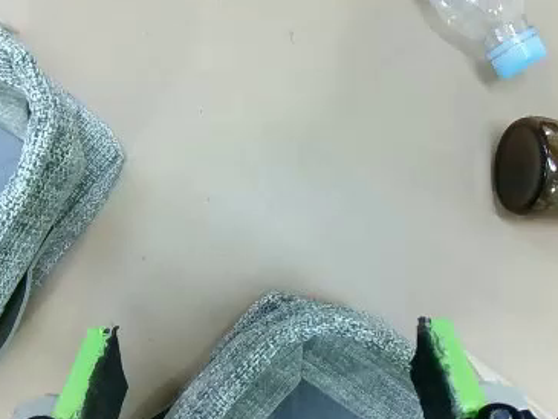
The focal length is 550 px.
From this vantage point, how far off is the Can basket at <282, 338>?
Depth: 17.9cm.
depth from camera for the Plastic basket at <52, 146>
I'd say 15.2cm.
From this vantage point, how far off is point <506, 398>?
Somewhere near 10.3cm.
Camera-to-point <444, 222> range?
Roughly 28.7cm.
How far back from the lens is point <512, 360>?
The depth is 28.7cm.
the depth at point <213, 132>?
Maybe 27.0cm.
From where this photo was taken, how far away is point <83, 274>?
Point <83, 274> sits about 25.1cm away.
Let me know the depth of point <191, 113>.
About 26.9cm.
